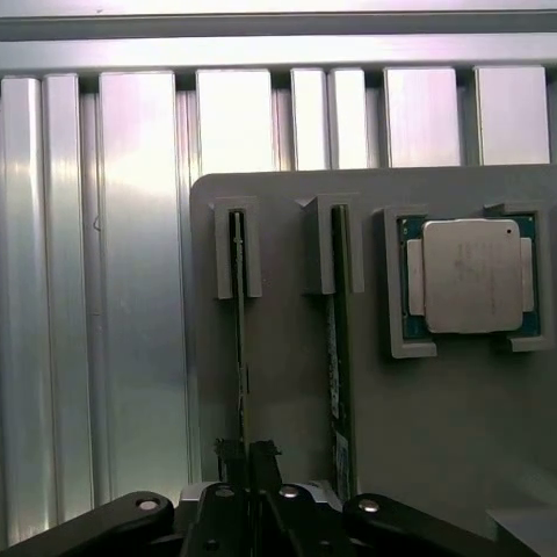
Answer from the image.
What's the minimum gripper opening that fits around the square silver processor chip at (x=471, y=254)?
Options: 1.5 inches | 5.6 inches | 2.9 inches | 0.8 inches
1.5 inches
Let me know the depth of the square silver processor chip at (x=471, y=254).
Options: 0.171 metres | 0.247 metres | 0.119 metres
0.171 metres
